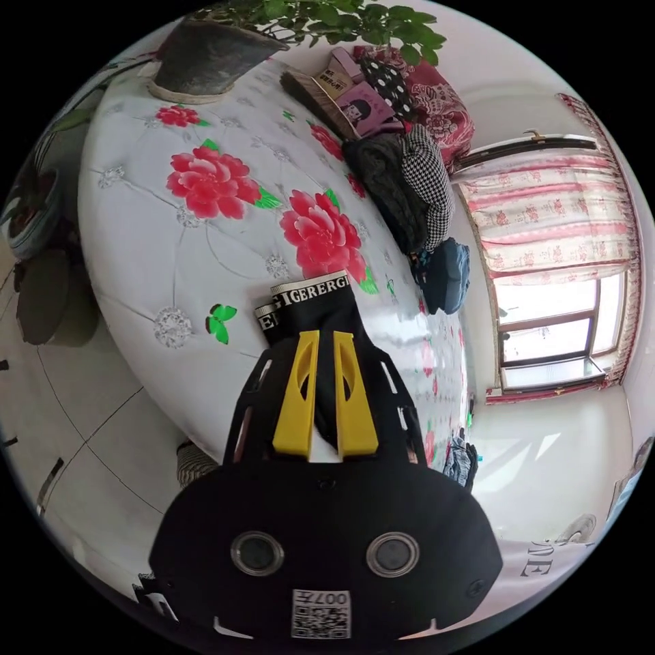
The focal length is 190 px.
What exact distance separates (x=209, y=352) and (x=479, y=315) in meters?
2.45

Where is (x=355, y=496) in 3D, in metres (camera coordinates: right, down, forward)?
(0.007, 0.046, 0.042)

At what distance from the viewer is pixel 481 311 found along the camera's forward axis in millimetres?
1755

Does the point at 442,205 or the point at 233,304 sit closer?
the point at 233,304

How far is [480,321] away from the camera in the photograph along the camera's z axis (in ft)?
5.93

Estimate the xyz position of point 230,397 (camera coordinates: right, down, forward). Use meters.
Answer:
(-0.104, 0.068, 0.179)

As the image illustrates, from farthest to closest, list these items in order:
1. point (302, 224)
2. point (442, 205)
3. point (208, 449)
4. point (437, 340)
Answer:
point (437, 340) → point (442, 205) → point (302, 224) → point (208, 449)

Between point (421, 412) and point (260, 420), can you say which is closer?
point (260, 420)

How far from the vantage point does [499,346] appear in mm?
1823

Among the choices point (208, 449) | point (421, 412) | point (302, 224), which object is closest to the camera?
point (208, 449)

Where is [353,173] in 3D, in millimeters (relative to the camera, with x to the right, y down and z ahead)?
(75, -505, 487)

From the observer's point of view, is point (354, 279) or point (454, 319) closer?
point (354, 279)

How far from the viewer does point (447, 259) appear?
0.66 metres

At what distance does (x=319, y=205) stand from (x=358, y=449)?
41.0 centimetres

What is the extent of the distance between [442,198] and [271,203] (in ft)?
1.77

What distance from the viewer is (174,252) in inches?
5.87

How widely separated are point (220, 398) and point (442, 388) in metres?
1.03

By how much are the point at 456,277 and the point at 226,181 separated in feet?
2.69

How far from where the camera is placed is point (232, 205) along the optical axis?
20.6cm

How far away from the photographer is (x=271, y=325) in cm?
22.1

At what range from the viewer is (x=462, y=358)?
165.3 cm

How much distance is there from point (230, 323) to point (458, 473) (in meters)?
1.48

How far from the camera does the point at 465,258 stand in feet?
2.26
